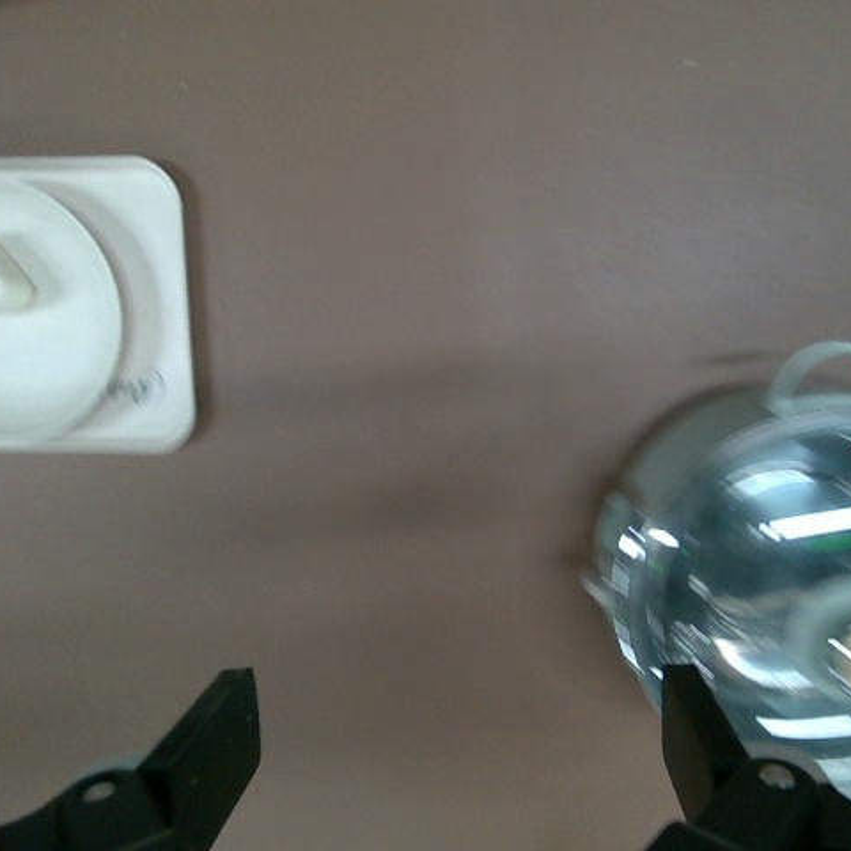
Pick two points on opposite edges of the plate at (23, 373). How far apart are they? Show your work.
Real span ~ 19.6 cm
Opposite edges: (28, 187), (28, 438)
Span in pixels = 438 - 187 = 251 px
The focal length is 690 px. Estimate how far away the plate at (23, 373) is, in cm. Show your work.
Depth = focal length * real span / span in pixels = 690 * 19.6 / 251 = 53.9 cm
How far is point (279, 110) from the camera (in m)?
0.497
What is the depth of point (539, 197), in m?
0.493
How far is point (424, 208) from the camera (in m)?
0.500
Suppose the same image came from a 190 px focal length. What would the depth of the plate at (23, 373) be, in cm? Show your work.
Depth = focal length * real span / span in pixels = 190 * 19.6 / 251 = 14.8 cm
